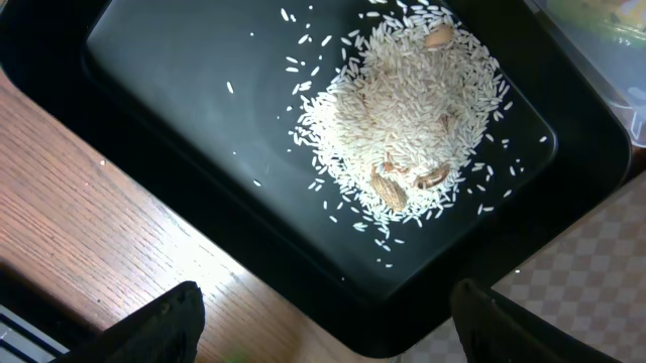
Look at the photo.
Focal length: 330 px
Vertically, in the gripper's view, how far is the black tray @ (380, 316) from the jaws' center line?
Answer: down by 11 cm
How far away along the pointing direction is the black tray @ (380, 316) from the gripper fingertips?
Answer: 9 cm
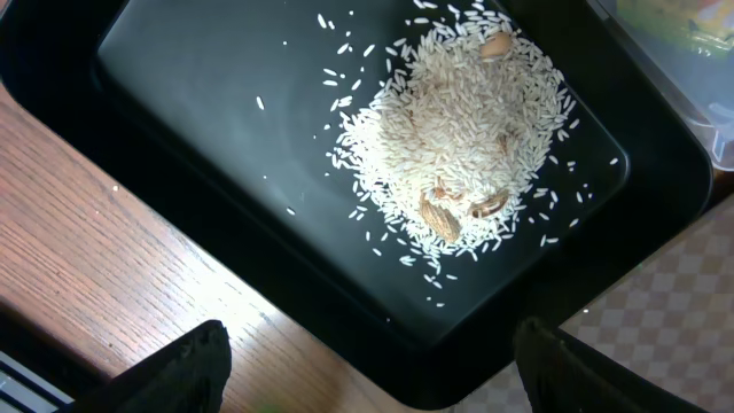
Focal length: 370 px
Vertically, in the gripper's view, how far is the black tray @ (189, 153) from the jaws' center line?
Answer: up by 1 cm
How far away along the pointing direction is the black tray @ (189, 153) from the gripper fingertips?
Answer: 12 cm
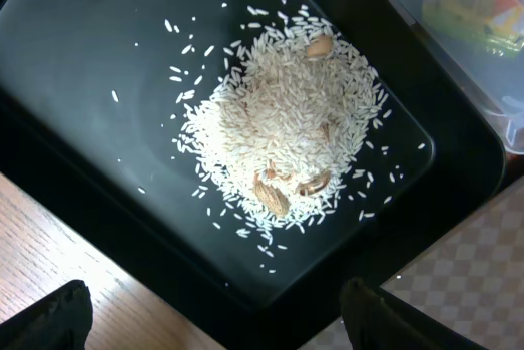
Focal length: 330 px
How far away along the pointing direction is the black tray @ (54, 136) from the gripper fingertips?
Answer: 12 cm
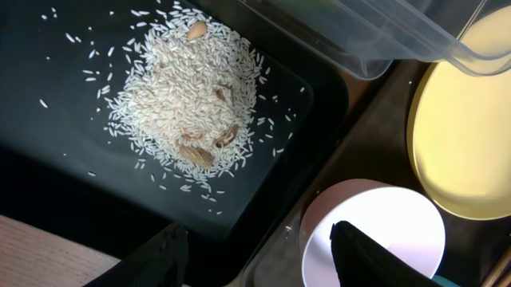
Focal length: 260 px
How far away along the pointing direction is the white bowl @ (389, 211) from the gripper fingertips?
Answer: 11 cm
